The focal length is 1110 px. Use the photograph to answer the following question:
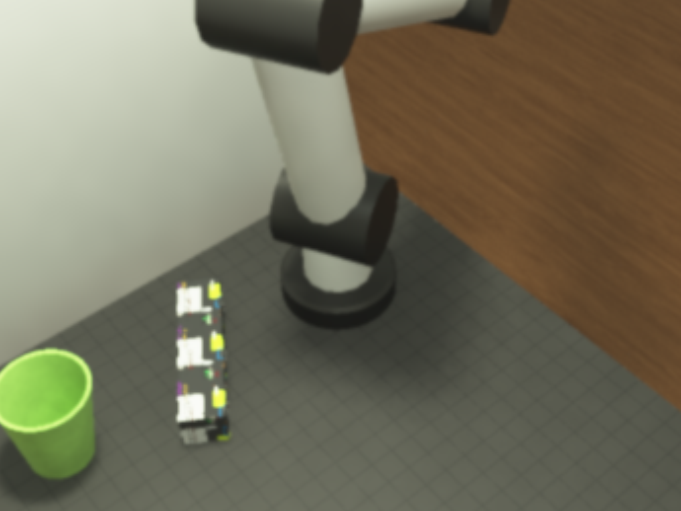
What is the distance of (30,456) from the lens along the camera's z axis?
41.08 inches

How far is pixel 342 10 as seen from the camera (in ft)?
2.812

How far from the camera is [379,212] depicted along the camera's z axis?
111.1 cm

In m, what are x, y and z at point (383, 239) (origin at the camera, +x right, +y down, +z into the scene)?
(0.045, -0.017, 1.153)

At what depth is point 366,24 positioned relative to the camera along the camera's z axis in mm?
937

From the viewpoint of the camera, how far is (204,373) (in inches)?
43.56

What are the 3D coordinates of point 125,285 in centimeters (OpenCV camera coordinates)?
(-25.1, 3.4, 130.7)

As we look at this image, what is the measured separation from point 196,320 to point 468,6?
0.423 m

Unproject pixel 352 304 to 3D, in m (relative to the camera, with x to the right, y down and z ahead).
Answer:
(0.012, 0.051, 1.168)

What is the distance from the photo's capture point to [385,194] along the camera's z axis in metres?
1.115

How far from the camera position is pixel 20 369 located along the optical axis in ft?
3.464

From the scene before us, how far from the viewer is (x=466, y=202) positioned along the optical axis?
7.824ft

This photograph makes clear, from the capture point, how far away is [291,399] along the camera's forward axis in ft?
3.707

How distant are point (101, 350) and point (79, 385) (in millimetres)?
115
